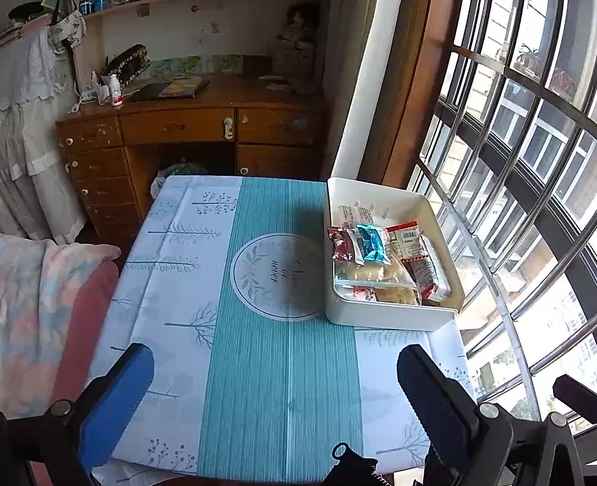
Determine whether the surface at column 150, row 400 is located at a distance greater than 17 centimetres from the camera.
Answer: yes
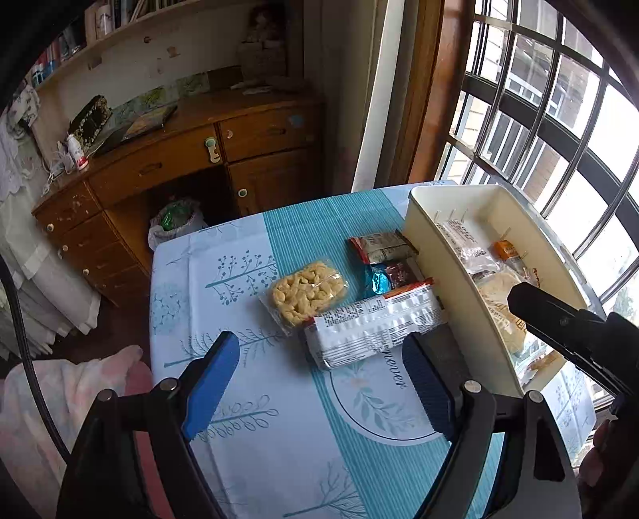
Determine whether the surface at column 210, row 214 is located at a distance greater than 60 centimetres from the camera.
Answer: yes
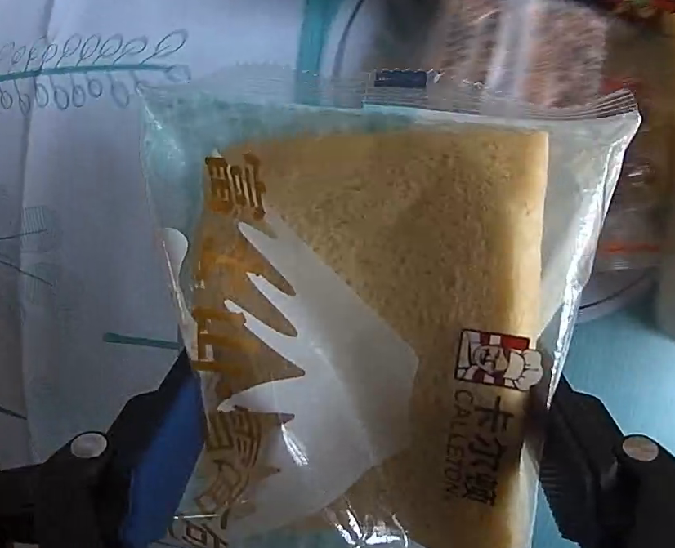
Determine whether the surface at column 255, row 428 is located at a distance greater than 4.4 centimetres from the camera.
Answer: yes
